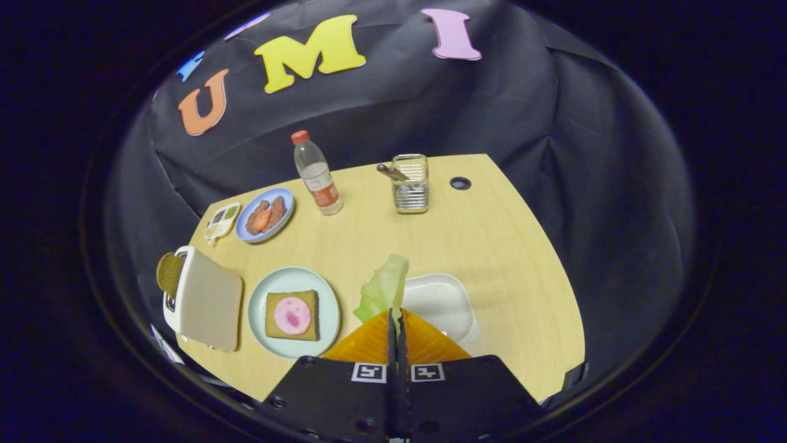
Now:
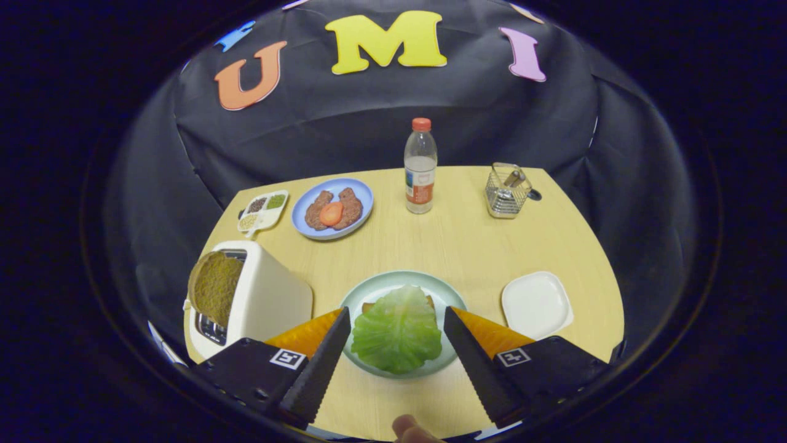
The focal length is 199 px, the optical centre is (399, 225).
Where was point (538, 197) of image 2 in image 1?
[467, 186]
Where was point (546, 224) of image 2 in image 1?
[467, 215]
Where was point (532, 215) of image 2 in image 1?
[451, 207]
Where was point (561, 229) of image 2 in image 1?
[491, 221]
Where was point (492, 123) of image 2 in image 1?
[424, 114]
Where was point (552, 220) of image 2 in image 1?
[477, 211]
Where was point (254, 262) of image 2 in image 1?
[193, 259]
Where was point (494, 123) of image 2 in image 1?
[426, 112]
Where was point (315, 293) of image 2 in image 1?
[245, 285]
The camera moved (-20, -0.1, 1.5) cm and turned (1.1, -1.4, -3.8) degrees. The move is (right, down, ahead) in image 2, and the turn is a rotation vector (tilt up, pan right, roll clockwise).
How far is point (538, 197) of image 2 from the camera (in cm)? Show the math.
Match in image 1: (467, 186)
Lens distortion: too large to triangulate
Depth by eye ≈ 45.7 cm
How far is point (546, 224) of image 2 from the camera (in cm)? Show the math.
Match in image 1: (467, 215)
Lens distortion: too large to triangulate
Depth by eye ≈ 39.1 cm
